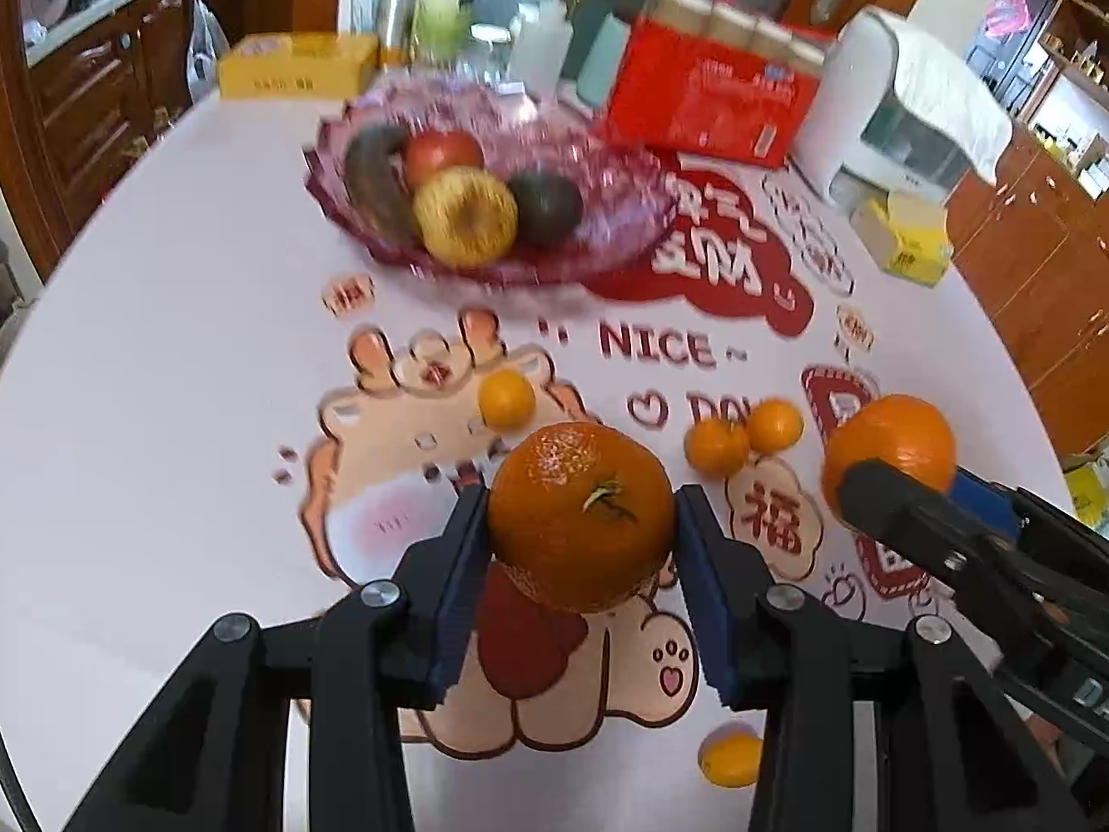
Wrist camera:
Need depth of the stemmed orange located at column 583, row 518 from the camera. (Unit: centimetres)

10.7cm.

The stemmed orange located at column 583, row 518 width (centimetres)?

4.5cm.

